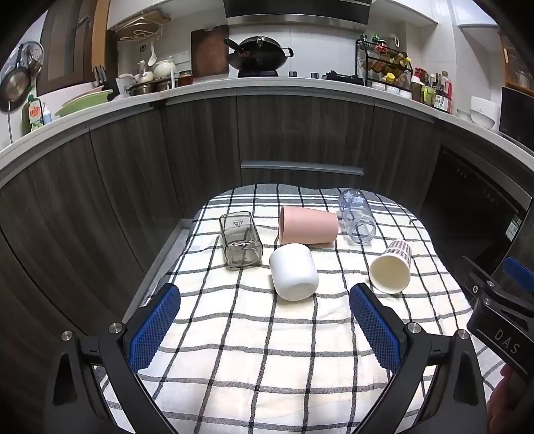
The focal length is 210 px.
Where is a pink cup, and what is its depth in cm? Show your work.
Position in the image: (301, 225)
Opposite edges: (308, 208), (308, 244)
Size in pixels = 244 - 208 = 36 px
Physical size ≈ 6.6 cm
Depth = focal length × physical size / size in pixels = 210 × 6.6 / 36 = 38.5 cm
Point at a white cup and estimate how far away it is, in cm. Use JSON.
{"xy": [295, 276], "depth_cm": 26.4}
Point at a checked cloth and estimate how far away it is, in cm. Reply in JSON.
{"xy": [245, 359], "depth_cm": 21.8}
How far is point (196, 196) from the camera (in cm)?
104.1
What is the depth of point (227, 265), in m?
0.352
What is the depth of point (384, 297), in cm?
28.3
